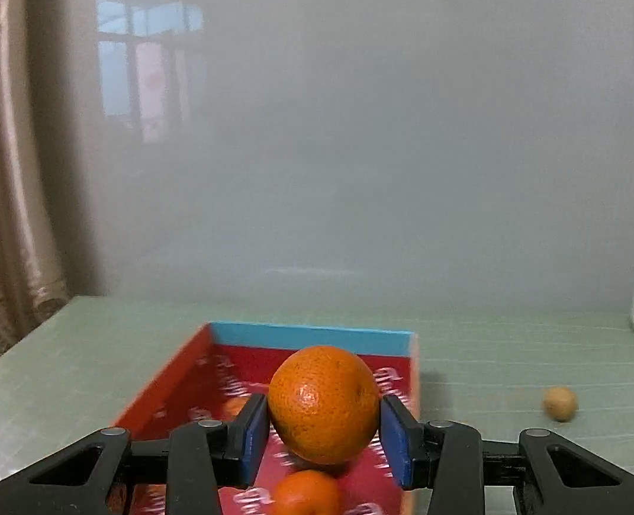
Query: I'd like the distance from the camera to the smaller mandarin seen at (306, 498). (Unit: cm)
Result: 19.9 centimetres
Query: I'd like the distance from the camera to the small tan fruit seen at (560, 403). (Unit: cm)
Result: 27.2 centimetres
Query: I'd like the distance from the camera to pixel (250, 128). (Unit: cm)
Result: 49.1 centimetres
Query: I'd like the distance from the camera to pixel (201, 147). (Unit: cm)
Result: 51.2 centimetres
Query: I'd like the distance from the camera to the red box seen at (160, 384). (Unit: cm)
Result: 27.2 centimetres
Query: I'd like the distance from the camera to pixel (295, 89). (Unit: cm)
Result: 46.4 centimetres
